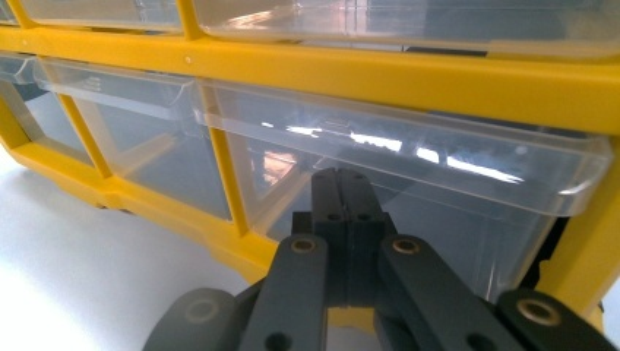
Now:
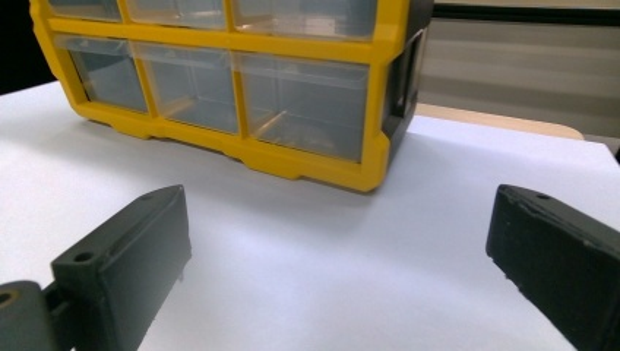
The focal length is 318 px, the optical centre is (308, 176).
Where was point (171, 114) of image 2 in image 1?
[132, 172]
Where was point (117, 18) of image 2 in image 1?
[11, 18]
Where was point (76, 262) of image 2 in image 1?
on the gripper
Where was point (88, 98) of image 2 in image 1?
[28, 138]
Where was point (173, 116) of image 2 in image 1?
[134, 175]
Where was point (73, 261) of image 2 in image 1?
on the gripper
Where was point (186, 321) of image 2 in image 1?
out of view
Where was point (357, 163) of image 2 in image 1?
hidden
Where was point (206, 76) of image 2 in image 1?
[169, 123]
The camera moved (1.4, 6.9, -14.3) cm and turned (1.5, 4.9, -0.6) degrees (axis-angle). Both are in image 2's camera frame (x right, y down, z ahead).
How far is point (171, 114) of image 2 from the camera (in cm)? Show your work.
Same point in image 1: (132, 172)
Lens distortion: small
Corrected for the turn = (132, 172) rotated by (-1.5, -4.9, 0.6) degrees = (95, 178)
Disparity in x = 95 - 171 = -76 px
Pixels from centre = 95 - 308 = -213 px
Depth = (focal length × move right - pixels from centre × move ahead) / disparity = (318 × 1.4 - (-213) × (-14.3)) / (-76) = (445.2 - 3045.9) / (-76) = -2600.7 / (-76) = 34.2 cm
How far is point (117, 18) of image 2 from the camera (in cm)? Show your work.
Same point in image 1: (11, 18)
Lens distortion: small
Corrected for the turn = (11, 18) rotated by (-1.5, -4.9, 0.6) degrees = (-38, 11)
Disparity in x = -38 - 117 = -155 px
Pixels from centre = -38 - 308 = -346 px
Depth = (focal length × move right - pixels from centre × move ahead) / disparity = (318 × 1.4 - (-346) × (-14.3)) / (-155) = (445.2 - 4947.8) / (-155) = -4502.6 / (-155) = 29.0 cm
